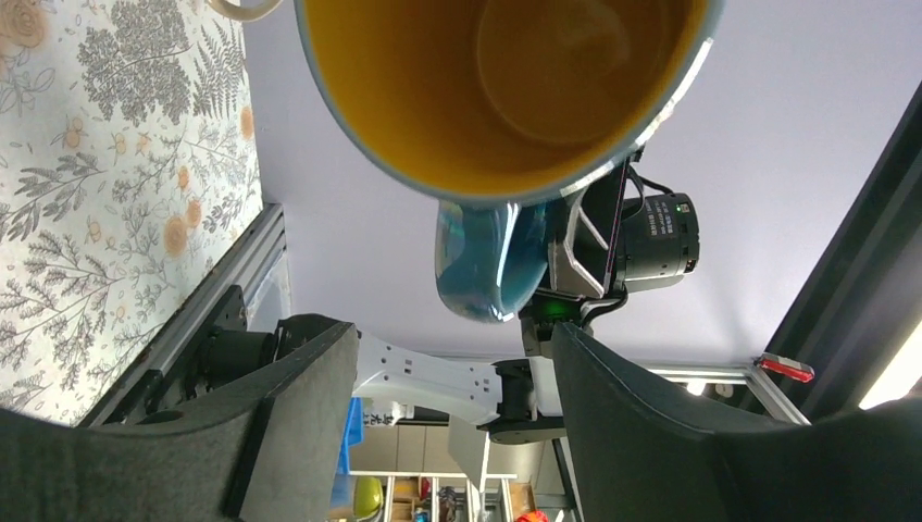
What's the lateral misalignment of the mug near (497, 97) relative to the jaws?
right: 15 mm
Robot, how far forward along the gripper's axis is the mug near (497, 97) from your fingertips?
75 mm
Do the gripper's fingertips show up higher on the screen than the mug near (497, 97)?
no
